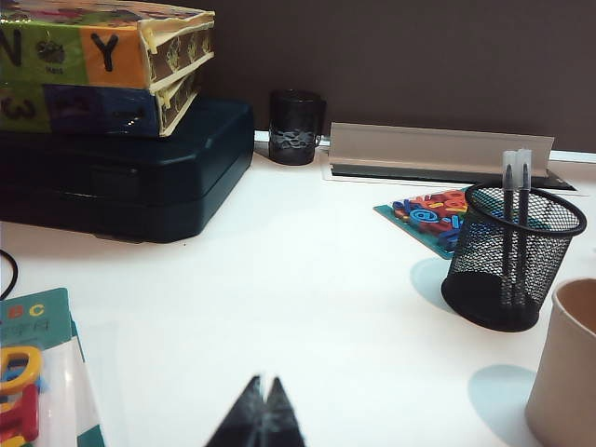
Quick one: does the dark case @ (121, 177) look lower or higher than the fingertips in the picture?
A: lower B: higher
B

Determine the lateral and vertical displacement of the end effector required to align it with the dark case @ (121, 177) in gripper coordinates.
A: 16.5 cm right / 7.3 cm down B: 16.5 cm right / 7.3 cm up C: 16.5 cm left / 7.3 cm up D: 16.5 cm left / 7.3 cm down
D

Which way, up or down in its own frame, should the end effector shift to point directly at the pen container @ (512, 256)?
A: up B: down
B

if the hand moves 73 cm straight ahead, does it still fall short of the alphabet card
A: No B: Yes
A

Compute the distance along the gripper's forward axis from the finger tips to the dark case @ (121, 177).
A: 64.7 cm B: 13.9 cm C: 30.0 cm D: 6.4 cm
C

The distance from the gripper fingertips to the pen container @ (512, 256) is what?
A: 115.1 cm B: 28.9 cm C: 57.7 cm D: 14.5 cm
B

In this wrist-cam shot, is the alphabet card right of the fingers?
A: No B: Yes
B

